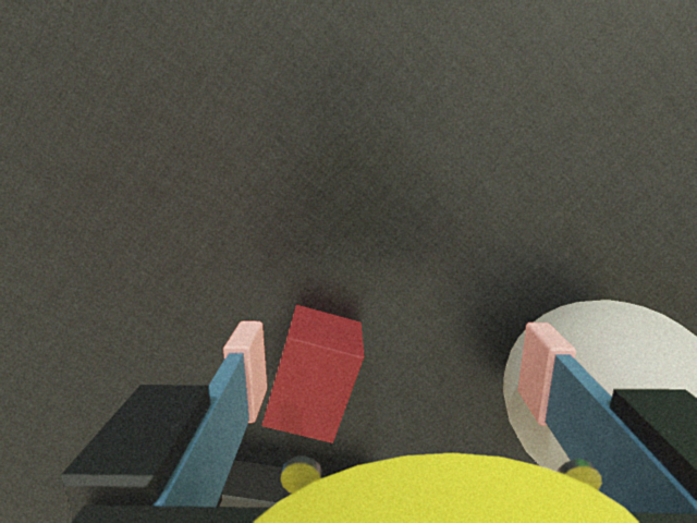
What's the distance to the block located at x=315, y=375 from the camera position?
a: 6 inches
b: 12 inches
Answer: a
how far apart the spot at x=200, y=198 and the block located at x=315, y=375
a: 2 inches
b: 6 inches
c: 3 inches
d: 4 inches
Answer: c
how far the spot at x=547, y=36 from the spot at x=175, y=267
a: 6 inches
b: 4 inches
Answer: a
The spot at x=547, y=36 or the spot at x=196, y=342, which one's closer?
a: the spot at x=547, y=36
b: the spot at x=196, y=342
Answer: a
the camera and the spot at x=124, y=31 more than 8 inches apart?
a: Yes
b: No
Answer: b
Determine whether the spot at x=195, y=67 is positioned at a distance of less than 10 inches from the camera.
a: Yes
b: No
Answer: a
